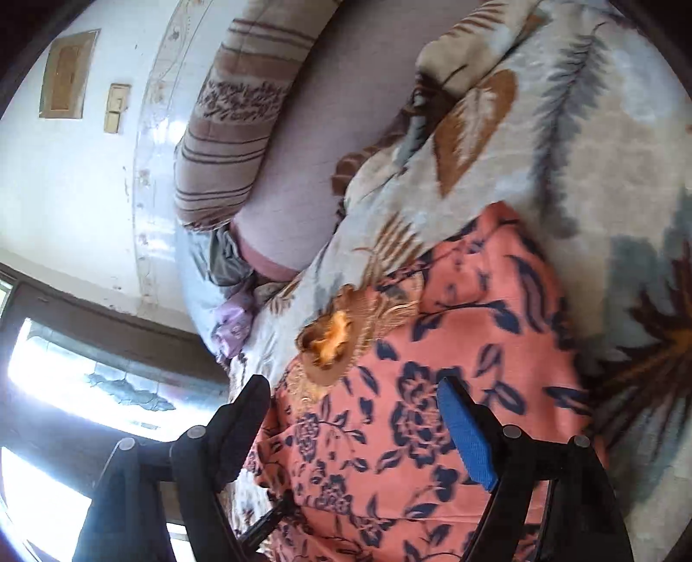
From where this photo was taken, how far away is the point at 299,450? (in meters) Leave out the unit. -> 0.310
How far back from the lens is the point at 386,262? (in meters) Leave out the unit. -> 0.276
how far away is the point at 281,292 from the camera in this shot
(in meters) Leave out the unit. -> 0.569
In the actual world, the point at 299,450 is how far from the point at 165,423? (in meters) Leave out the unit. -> 1.076
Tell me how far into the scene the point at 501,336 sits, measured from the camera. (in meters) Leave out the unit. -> 0.131
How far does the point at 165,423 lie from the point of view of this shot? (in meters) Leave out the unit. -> 0.931
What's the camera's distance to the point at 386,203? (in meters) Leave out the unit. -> 0.301
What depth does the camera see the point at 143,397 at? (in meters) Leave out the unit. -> 0.917
